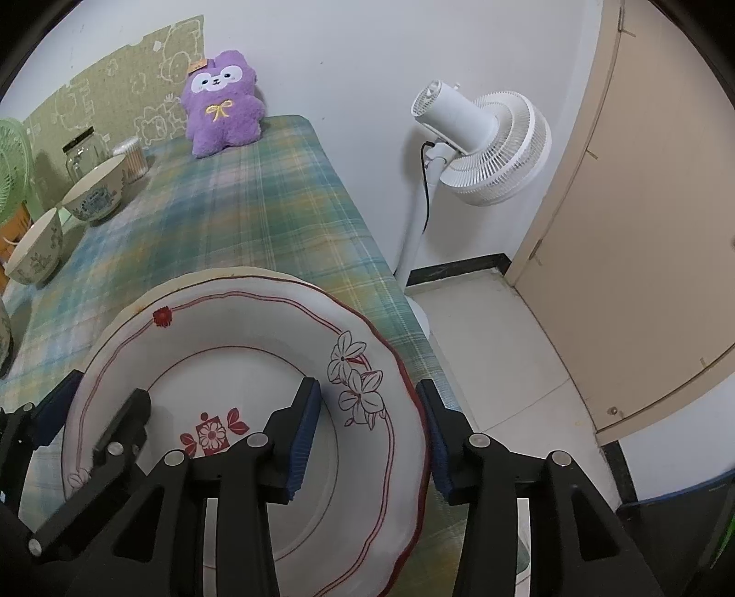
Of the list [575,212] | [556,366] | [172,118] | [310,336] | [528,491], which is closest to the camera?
[528,491]

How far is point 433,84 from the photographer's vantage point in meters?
0.388

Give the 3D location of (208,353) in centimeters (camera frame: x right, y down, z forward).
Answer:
(-8.5, 2.1, 13.6)

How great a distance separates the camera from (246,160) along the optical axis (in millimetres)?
328

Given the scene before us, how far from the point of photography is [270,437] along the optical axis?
0.075 meters

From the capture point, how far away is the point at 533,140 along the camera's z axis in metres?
0.359

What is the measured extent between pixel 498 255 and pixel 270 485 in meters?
1.313

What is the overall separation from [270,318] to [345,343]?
43 mm

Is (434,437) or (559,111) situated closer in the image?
(434,437)

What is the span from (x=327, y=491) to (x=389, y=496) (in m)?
0.035

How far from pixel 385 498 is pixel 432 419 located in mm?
33

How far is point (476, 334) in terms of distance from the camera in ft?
3.424

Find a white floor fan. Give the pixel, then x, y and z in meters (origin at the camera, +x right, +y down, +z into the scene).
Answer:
(478, 146), at (0.218, -0.324, 0.445)

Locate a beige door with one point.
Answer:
(643, 229)

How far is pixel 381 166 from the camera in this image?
653mm

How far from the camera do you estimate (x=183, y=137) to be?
399 mm

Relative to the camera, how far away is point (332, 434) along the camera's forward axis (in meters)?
0.116

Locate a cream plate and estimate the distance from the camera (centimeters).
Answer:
[216,275], 14.1 centimeters

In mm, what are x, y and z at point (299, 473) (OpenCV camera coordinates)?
(-20, 47, 73)

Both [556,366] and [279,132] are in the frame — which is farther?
[556,366]
